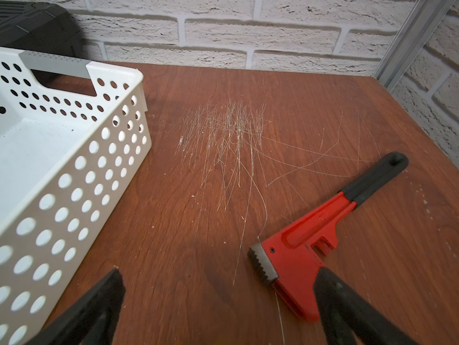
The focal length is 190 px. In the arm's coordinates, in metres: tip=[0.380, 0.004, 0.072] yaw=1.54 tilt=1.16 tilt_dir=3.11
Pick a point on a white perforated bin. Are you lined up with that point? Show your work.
White perforated bin: pixel (50, 150)
Where the gripper would land, going straight down: (217, 300)
Offset right in the picture ≈ -0.195 m
Offset up in the picture ≈ 0.140 m
Picture right, in the arm's axes = (cos(yaw), sin(yaw)) = (cos(1.54), sin(1.54)) = (0.031, 1.000)
Picture up, in the arm's axes = (-sin(yaw), cos(yaw)) = (-1.000, 0.031)
Move = offset right × picture right + offset up × picture up = -0.195 × (0.031, 1.000) + 0.140 × (-1.000, 0.031) = (-0.146, -0.191) m
Target = tip + move = (0.380, 0.004) + (-0.146, -0.191) = (0.234, -0.187) m
Distance to move = √((-0.146)² + (-0.191)²) = 0.240 m
Lined up (within 0.02 m)? 0.240 ≥ 0.02, so no
